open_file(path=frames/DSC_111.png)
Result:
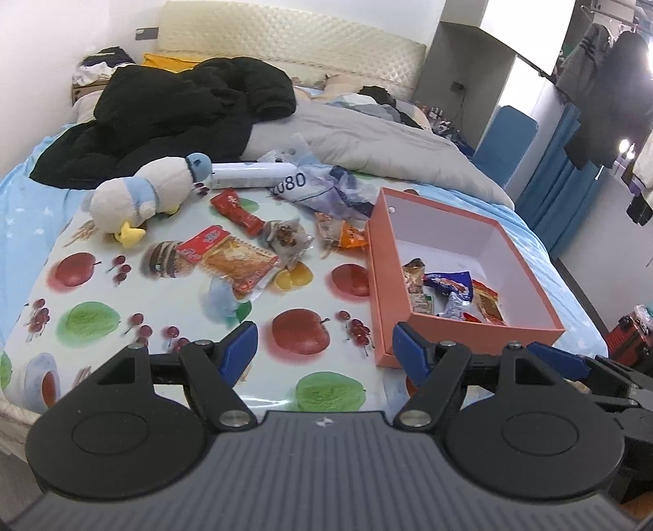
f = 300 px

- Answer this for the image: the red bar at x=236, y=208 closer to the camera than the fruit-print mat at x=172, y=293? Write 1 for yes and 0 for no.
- 0
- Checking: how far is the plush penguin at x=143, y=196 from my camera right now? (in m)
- 0.449m
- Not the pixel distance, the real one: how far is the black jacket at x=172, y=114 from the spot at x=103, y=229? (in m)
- 0.365m
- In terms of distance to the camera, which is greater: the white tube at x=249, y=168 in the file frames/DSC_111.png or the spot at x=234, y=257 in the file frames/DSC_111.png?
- the white tube at x=249, y=168 in the file frames/DSC_111.png
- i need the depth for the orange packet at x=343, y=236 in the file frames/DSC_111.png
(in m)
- 0.589m
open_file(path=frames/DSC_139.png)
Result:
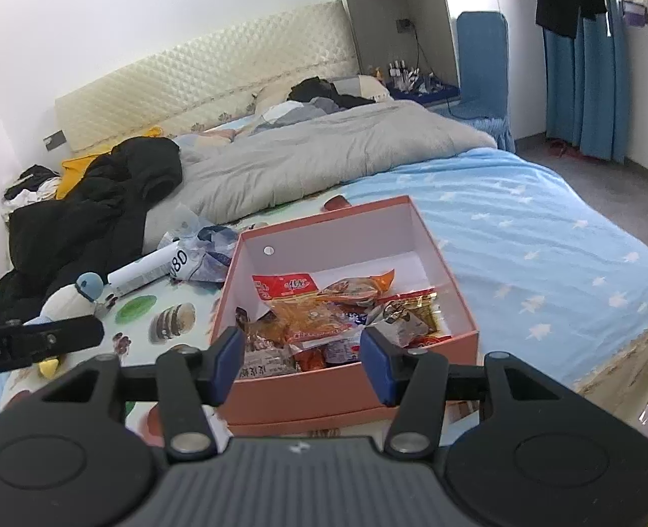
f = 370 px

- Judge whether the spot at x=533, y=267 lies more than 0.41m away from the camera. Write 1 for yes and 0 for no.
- 1
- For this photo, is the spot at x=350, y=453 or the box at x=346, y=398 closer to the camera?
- the spot at x=350, y=453
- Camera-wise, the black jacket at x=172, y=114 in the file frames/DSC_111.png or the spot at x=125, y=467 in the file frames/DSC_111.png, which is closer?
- the spot at x=125, y=467 in the file frames/DSC_111.png
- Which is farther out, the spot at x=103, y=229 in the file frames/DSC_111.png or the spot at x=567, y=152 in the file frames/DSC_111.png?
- the spot at x=567, y=152 in the file frames/DSC_111.png
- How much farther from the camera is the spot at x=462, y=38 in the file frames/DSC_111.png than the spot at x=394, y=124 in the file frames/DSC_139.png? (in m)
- 0.561m
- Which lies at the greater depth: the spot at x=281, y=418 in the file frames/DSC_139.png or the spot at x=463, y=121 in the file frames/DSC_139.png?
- the spot at x=463, y=121 in the file frames/DSC_139.png
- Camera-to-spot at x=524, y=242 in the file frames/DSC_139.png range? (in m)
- 0.620m
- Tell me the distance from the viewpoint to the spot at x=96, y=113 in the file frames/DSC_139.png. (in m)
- 1.723m
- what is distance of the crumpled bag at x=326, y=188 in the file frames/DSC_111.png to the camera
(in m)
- 0.640m
